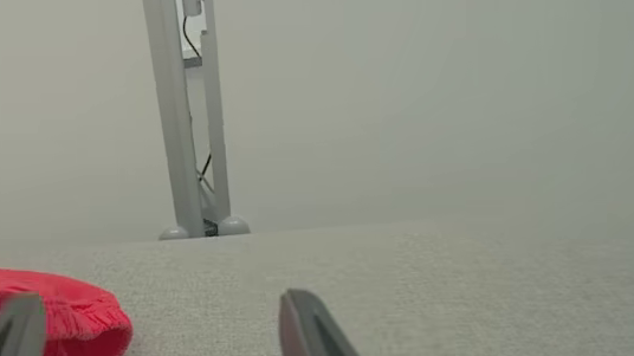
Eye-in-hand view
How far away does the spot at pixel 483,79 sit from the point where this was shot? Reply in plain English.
Maybe 71.8 centimeters.
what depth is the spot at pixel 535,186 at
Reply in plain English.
Maybe 78.3 centimeters.
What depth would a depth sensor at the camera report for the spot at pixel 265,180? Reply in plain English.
73.2 centimeters, roughly.
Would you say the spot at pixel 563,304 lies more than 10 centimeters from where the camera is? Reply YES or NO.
YES.
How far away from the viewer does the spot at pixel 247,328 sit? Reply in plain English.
Estimated at 31.2 centimeters.
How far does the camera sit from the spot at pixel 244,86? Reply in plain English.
I'd estimate 68.1 centimeters.
